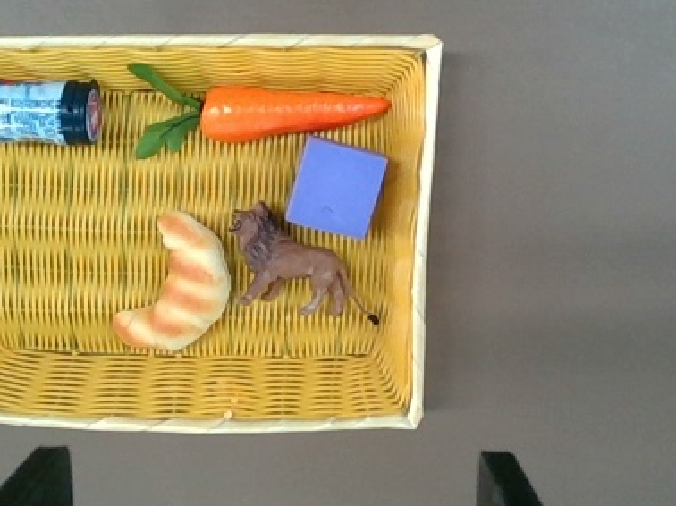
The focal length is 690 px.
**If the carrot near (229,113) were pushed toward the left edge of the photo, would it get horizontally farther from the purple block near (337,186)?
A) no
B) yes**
B) yes

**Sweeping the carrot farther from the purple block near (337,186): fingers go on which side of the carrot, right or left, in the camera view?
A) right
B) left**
A) right

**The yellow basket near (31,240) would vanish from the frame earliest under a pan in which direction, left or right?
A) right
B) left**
A) right

